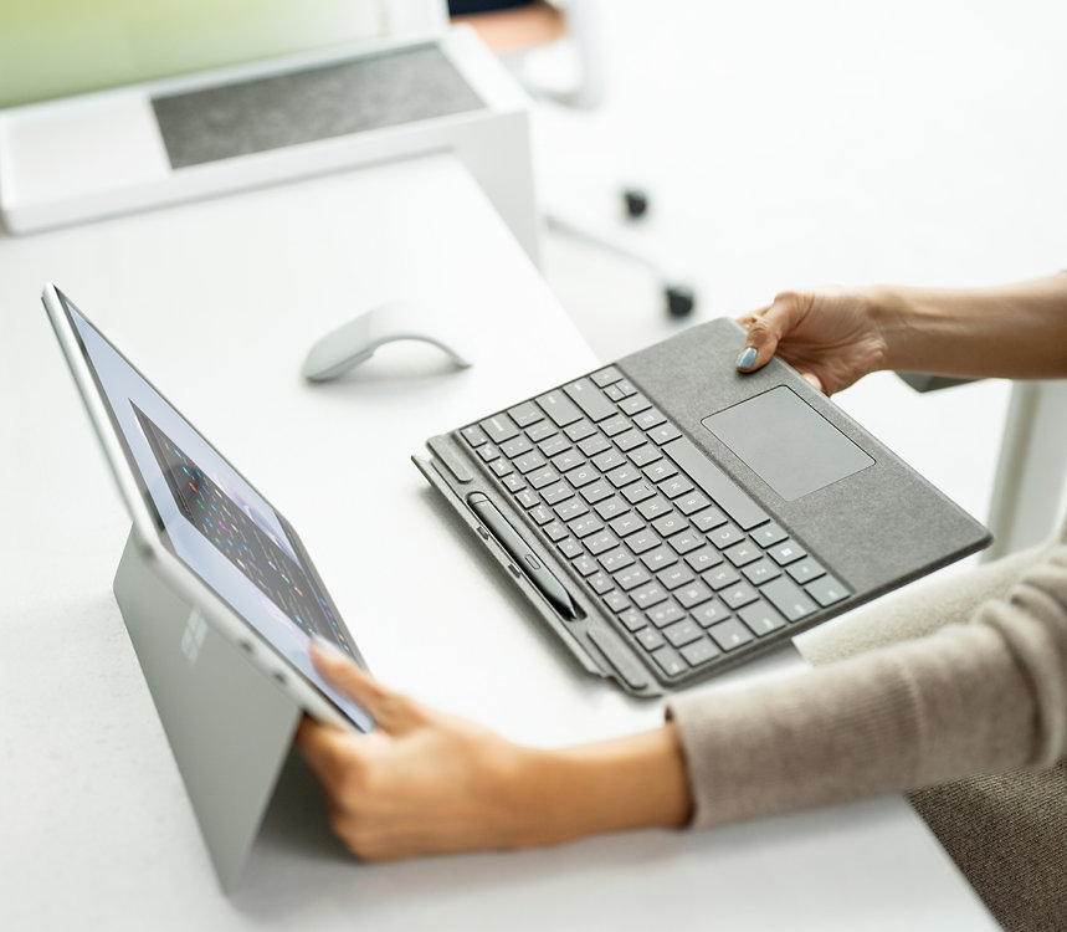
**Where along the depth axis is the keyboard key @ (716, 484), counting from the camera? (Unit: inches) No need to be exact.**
Approximately 45 inches.

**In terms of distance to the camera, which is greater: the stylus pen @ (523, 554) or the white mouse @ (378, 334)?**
The white mouse.

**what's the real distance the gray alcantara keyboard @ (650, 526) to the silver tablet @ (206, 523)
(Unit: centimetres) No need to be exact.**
Approximately 28 centimetres.

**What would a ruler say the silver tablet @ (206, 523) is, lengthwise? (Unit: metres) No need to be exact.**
Approximately 0.30 metres.

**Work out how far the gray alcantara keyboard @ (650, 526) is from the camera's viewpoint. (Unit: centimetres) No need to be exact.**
Approximately 112 centimetres.

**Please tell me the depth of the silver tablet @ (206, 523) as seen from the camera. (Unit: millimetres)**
Approximately 1002 millimetres.

